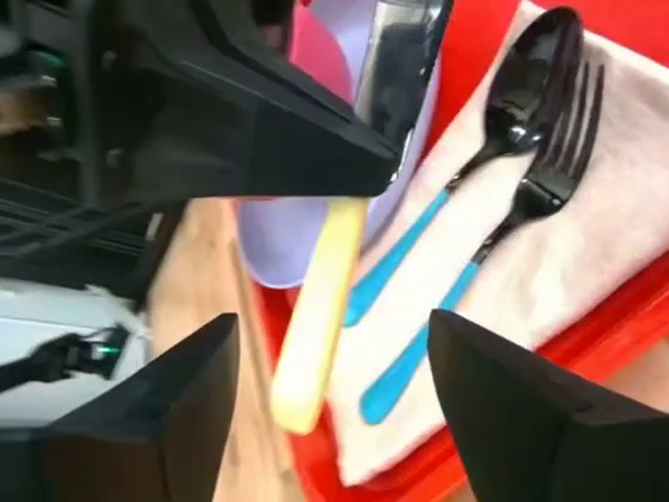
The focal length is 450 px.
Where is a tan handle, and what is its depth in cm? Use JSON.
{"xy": [317, 320], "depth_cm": 11.9}
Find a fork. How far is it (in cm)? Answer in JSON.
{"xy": [552, 179], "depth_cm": 19.6}
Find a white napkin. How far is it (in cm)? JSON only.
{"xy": [654, 186], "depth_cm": 16.0}
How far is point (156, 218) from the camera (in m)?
0.820
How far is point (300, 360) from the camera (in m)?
0.117
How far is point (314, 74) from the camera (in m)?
0.276
